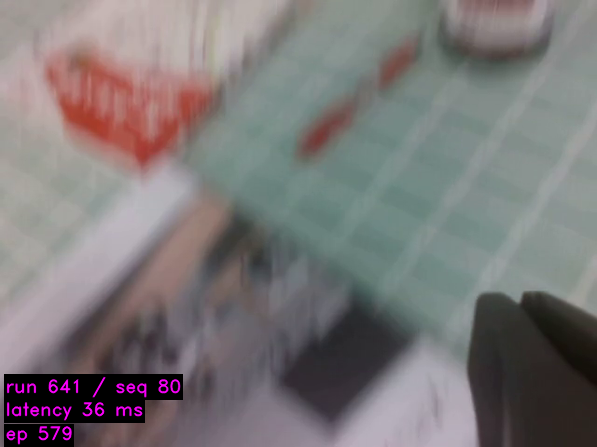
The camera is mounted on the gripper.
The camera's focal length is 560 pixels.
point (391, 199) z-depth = 0.39m.
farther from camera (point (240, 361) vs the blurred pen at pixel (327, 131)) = The blurred pen at pixel (327, 131).
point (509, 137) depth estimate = 0.39m.
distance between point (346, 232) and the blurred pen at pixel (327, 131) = 0.09m.
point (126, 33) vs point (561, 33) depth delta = 0.08m.
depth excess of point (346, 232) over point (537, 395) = 0.31m.
